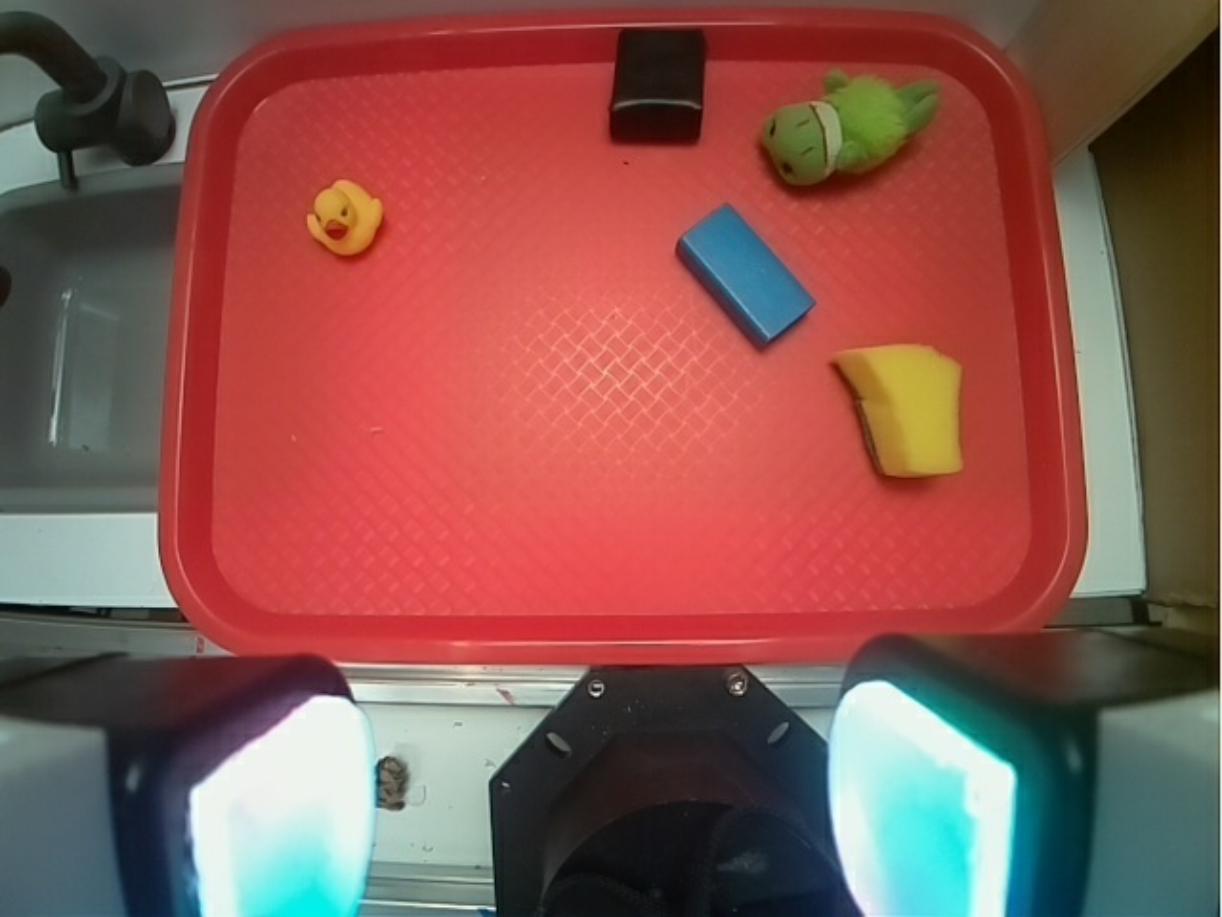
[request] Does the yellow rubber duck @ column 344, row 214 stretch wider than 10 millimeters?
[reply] yes
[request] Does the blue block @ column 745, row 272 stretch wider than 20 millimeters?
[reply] yes
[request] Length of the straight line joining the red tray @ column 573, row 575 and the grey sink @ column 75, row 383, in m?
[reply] 0.274 meters
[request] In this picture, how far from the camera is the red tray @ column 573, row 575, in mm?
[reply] 284 millimeters
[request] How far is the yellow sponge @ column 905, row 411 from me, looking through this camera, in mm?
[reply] 251 millimeters
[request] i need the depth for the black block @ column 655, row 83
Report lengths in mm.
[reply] 278 millimeters
